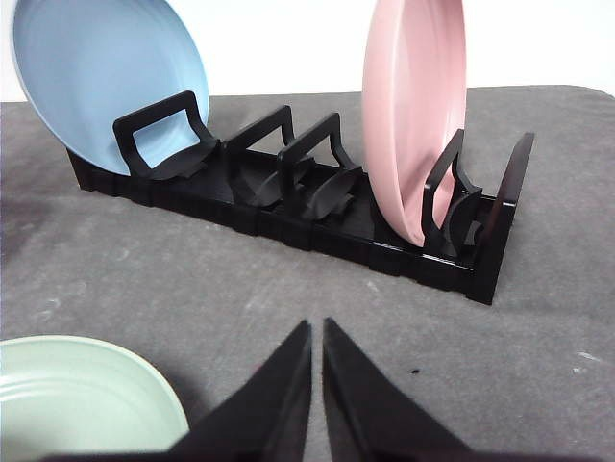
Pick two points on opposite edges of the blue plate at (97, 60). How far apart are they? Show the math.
Real size: about 18.8 cm
Opposite edges: (23, 87), (207, 87)
Size in pixels = 207 - 23 = 184 px
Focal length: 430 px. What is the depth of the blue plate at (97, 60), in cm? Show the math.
Depth = focal length * real size / size in pixels = 430 * 18.8 / 184 = 43.9 cm
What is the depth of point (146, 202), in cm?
41.1
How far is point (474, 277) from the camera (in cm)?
29.4
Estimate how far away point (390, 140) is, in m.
0.236
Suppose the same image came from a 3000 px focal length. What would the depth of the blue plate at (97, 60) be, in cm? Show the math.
Depth = focal length * real size / size in pixels = 3000 * 18.8 / 184 = 306.5 cm
